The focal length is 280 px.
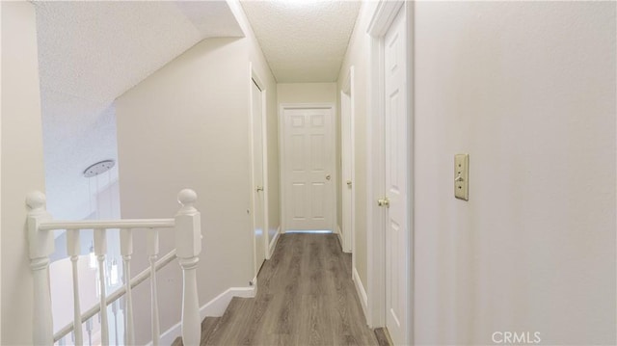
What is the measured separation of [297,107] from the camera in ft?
14.1

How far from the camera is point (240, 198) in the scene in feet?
7.95

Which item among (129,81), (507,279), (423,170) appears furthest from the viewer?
(129,81)

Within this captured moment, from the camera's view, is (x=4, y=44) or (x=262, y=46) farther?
(x=262, y=46)

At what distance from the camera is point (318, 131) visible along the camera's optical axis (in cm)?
435

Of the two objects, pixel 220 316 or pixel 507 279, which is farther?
pixel 220 316

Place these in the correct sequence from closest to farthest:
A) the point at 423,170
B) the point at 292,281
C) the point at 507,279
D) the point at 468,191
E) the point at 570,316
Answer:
the point at 570,316 < the point at 507,279 < the point at 468,191 < the point at 423,170 < the point at 292,281

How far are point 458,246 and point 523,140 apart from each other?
391 millimetres

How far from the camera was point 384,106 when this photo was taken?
73.4 inches

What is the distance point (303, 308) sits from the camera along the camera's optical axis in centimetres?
226

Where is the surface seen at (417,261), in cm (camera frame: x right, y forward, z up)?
(45, 115, -36)

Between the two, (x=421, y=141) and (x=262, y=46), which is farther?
(x=262, y=46)

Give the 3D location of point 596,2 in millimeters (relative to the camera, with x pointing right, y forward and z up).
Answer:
(442, 430, 262)

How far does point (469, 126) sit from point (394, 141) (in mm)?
883

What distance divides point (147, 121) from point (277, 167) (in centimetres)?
202

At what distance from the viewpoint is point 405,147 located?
1.23m

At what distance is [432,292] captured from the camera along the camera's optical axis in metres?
1.02

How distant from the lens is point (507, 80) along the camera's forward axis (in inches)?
24.4

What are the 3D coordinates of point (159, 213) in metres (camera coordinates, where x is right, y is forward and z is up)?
(-1.29, 2.43, -0.35)

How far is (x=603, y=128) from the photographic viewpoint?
0.42 metres

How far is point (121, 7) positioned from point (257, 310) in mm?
2282

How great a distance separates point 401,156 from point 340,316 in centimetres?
136

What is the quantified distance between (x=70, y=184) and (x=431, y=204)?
3.96 meters
